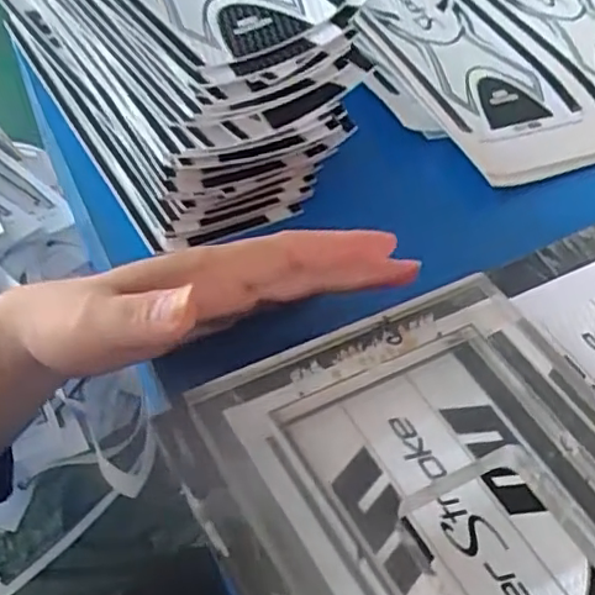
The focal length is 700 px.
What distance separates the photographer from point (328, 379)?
0.289 m

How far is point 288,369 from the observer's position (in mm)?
296

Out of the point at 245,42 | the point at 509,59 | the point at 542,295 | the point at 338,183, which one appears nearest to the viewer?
the point at 542,295

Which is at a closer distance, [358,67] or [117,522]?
[358,67]

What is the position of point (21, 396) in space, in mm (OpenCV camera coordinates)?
(-127, 47, 330)

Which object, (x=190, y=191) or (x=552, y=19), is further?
(x=552, y=19)

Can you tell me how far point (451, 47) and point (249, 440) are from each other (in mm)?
392

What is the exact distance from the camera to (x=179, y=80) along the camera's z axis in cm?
37.6

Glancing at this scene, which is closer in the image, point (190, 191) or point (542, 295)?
point (542, 295)

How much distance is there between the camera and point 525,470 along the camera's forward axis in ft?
0.912

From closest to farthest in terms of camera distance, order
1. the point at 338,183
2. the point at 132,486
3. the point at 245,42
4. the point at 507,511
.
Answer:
1. the point at 507,511
2. the point at 245,42
3. the point at 338,183
4. the point at 132,486

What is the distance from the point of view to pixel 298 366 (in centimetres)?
29.6

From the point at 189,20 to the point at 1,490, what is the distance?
27.0 centimetres

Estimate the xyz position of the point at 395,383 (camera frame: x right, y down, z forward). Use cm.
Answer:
(4.3, 3.8, 29.9)

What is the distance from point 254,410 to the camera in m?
0.287

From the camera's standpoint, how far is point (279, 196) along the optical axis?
42.8 cm

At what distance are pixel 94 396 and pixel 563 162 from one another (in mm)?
582

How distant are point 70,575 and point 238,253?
0.689m

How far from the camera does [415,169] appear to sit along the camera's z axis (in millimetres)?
473

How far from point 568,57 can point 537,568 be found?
0.414 meters

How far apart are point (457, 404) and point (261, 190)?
18.5 cm

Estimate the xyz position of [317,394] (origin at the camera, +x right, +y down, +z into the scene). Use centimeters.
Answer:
(0.9, 4.0, 28.1)

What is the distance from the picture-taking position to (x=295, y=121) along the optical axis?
0.390 meters
